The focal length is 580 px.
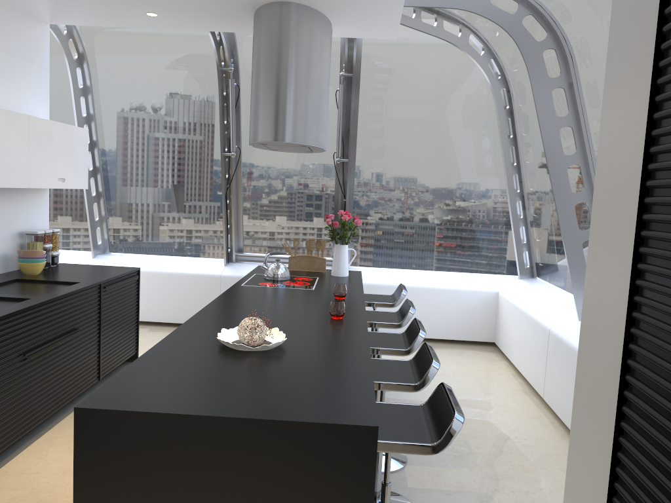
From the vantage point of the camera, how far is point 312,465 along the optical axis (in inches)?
75.3

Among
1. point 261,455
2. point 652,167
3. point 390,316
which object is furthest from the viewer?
point 390,316

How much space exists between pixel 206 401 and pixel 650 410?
1450 mm

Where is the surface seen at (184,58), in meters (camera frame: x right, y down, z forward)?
(-1.57, -2.01, 6.04)

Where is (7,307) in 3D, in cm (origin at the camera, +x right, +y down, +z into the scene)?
(-187, 32, 331)

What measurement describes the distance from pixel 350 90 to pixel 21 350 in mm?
4092

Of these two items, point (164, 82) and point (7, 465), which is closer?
point (7, 465)

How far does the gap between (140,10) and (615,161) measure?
4143 millimetres

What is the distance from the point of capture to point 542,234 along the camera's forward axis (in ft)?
19.9

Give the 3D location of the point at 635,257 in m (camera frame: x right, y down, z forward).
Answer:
(0.57, 0.01, 1.10)

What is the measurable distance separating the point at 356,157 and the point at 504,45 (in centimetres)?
189

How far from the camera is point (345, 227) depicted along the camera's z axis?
17.1 feet

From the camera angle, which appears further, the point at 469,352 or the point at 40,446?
the point at 469,352

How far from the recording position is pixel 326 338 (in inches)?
118

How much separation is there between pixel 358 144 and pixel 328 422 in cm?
478

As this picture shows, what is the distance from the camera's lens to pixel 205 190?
663 cm

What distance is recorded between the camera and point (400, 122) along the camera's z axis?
6.24 m

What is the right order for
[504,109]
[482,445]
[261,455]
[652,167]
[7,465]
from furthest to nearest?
[504,109]
[482,445]
[7,465]
[261,455]
[652,167]

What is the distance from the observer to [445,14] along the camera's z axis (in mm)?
5169

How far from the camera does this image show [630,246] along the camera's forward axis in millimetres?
1148

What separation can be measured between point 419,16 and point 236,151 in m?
2.49

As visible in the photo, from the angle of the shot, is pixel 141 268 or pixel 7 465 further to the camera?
pixel 141 268

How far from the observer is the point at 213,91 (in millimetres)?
6212
